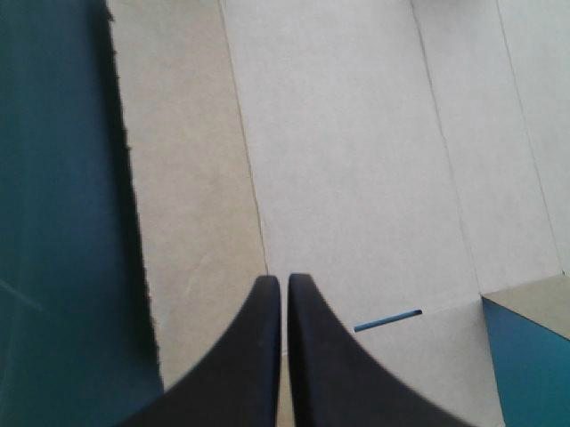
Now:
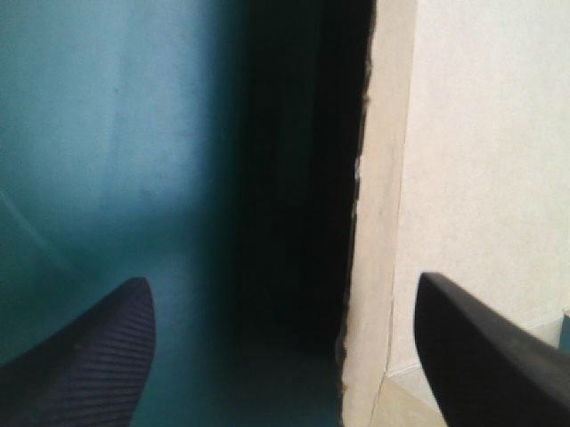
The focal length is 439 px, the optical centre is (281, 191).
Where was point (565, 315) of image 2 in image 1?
[484, 297]
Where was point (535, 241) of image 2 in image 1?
[421, 234]
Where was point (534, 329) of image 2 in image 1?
[447, 312]
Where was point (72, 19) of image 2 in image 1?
out of view
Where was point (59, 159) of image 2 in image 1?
out of view
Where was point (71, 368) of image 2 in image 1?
on the gripper
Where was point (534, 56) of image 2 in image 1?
[370, 92]
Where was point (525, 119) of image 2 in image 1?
[375, 139]
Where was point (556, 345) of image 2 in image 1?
[482, 327]
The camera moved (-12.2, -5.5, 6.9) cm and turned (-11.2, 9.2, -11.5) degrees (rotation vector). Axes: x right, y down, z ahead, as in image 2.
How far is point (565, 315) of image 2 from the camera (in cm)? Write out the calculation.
In image 1: (484, 297)
Lens distortion: small
With the camera's turn undone = (484, 297) rotated by (11.2, -9.2, 11.5) degrees = (384, 234)
Parallax in x = 384 - 565 = -181 px
Pixels from centre = 384 - 281 = 103 px
Depth = (focal length * move right - pixels from centre * move ahead) / parallax = (439 * (-12.2) - 103 * 6.9) / (-181) = (-5355.8 - 710.7) / (-181) = -6066.5 / (-181) = 33.5 cm
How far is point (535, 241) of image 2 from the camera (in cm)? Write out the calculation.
In image 1: (421, 234)
Lens distortion: small
With the camera's turn undone = (421, 234) rotated by (11.2, -9.2, 11.5) degrees = (344, 167)
Parallax in x = 344 - 535 = -191 px
Pixels from centre = 344 - 281 = 63 px
Depth = (focal length * move right - pixels from centre * move ahead) / parallax = (439 * (-12.2) - 63 * 6.9) / (-191) = (-5355.8 - 434.7) / (-191) = -5790.5 / (-191) = 30.3 cm
